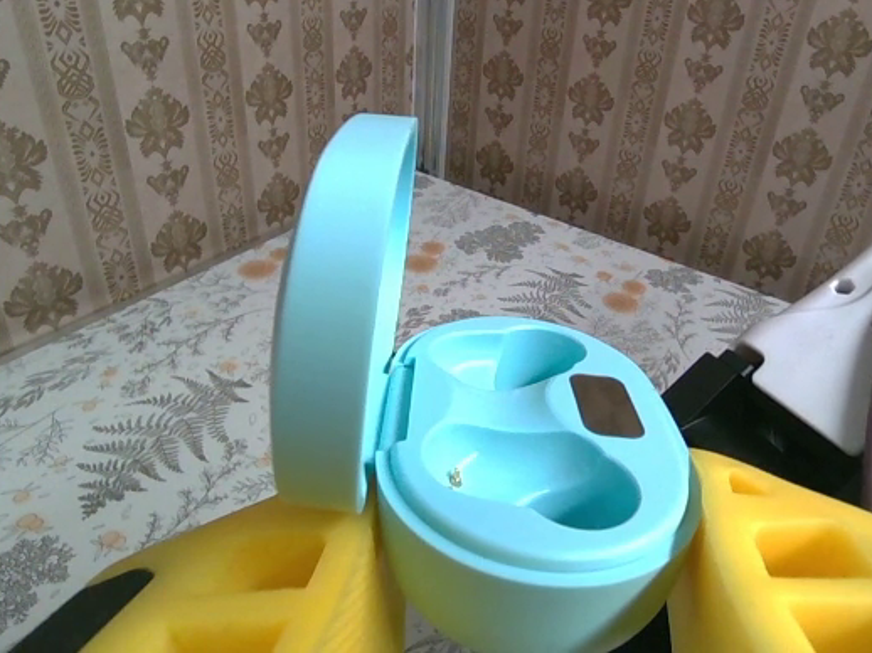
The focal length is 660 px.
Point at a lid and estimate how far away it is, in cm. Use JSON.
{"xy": [339, 300], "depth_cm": 6.2}
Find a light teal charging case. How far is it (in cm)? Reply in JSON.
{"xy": [522, 450], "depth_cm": 8.2}
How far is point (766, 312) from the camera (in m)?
0.768
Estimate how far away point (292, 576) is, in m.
0.069
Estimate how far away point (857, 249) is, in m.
0.789
